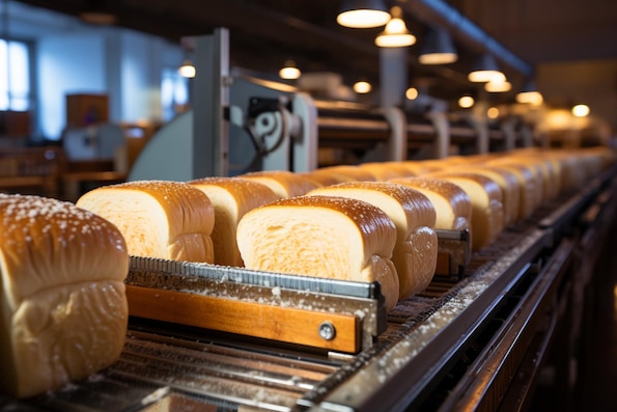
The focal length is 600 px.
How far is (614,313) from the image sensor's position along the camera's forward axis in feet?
17.0

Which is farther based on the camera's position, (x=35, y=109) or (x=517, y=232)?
(x=35, y=109)

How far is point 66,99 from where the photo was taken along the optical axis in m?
13.4

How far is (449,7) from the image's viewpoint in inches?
249

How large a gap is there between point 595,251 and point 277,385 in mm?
3973

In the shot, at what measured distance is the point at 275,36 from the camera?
8.41m

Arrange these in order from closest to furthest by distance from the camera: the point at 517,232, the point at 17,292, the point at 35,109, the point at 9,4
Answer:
1. the point at 17,292
2. the point at 517,232
3. the point at 9,4
4. the point at 35,109

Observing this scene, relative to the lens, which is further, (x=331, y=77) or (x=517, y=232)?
(x=331, y=77)

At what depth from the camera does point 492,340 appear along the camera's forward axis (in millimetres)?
1283

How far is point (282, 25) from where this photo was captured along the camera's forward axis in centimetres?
835

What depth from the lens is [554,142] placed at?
12420 millimetres

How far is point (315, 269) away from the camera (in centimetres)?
124

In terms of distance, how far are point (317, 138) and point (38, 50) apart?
16.1m

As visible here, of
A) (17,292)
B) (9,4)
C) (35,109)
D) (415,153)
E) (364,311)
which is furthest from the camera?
(35,109)

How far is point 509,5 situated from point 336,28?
753cm

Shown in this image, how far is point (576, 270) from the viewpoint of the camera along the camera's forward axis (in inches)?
117

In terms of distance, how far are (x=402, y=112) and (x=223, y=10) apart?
328cm

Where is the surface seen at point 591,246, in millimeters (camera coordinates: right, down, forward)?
(1782, 255, 3789)

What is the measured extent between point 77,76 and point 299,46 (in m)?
9.18

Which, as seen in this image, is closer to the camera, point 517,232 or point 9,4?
point 517,232

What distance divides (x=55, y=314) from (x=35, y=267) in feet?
0.27

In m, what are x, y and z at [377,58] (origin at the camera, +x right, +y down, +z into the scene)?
(1.38, -2.93, 11.99)

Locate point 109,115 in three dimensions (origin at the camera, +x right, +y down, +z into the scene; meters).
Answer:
(-4.82, -2.18, 14.57)
